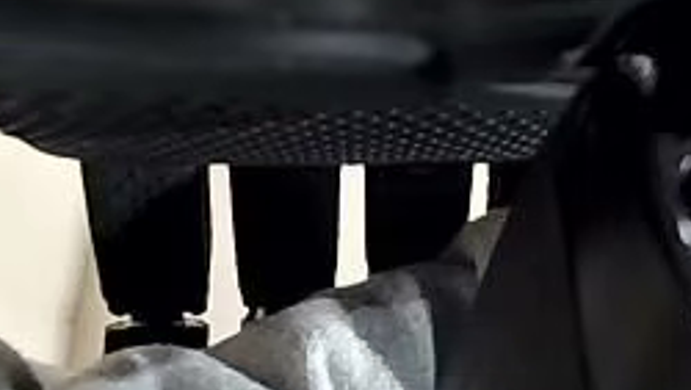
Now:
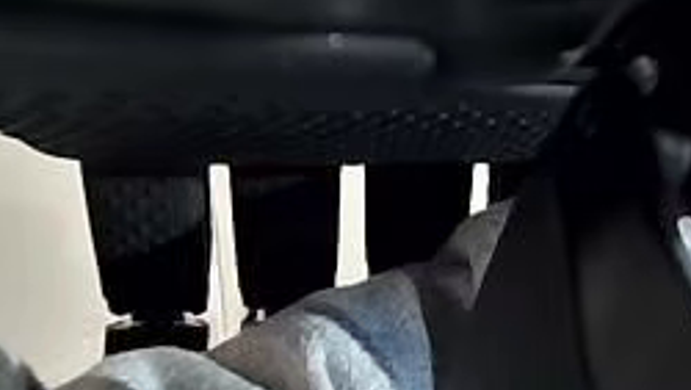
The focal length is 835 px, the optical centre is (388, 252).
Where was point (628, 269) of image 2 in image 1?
on the gripper
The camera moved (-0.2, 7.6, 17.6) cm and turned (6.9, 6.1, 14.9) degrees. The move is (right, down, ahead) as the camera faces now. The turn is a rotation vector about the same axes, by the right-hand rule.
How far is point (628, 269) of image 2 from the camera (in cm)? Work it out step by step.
In image 1: it moves with the camera, so can't triangulate
Estimated depth ≈ 7.7 cm
